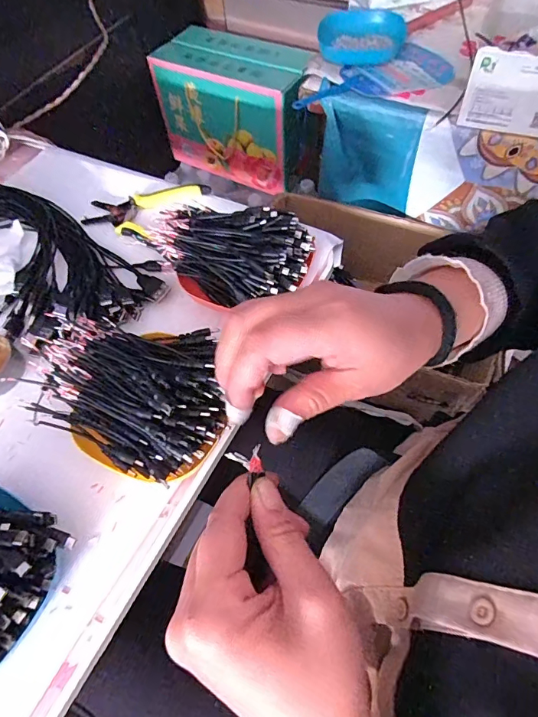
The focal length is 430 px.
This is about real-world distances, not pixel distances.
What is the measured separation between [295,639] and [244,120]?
916mm

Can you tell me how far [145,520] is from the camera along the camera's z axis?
0.373m

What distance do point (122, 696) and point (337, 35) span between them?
915 millimetres

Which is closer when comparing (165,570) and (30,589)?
(30,589)

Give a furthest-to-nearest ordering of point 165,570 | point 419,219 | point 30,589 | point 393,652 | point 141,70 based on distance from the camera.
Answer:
1. point 141,70
2. point 419,219
3. point 165,570
4. point 30,589
5. point 393,652

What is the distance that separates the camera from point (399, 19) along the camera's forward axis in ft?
2.237

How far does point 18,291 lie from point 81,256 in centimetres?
8.0

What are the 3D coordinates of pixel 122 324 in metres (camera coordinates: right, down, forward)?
(-0.159, -0.038, 0.468)

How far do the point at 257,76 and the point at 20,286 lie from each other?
604mm

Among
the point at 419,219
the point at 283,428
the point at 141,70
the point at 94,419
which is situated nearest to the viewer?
the point at 283,428

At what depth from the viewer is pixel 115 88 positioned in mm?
903

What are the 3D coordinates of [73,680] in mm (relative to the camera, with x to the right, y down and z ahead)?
(-143, 234, 320)

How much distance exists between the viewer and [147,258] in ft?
1.705

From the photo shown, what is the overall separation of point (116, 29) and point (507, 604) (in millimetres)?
1044

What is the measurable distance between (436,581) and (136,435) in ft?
0.823

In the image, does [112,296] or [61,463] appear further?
[112,296]

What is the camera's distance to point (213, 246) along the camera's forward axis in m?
0.443

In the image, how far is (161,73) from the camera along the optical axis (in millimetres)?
869

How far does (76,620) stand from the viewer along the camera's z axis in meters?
0.339

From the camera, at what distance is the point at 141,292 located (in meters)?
0.485

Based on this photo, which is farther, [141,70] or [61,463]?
[141,70]

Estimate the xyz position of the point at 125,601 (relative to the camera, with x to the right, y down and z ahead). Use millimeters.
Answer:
(-114, 192, 347)

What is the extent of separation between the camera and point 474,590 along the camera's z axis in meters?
0.215
